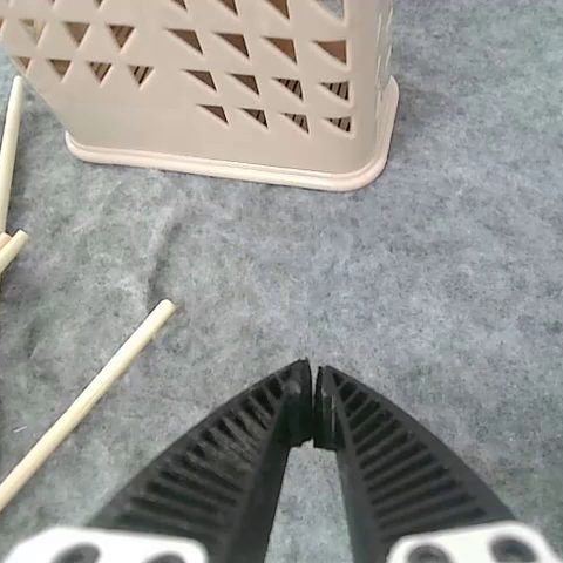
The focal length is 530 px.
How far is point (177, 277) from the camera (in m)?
0.200
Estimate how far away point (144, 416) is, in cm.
17.7
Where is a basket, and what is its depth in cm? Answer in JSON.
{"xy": [232, 106], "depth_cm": 18.9}
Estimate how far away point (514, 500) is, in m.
0.161
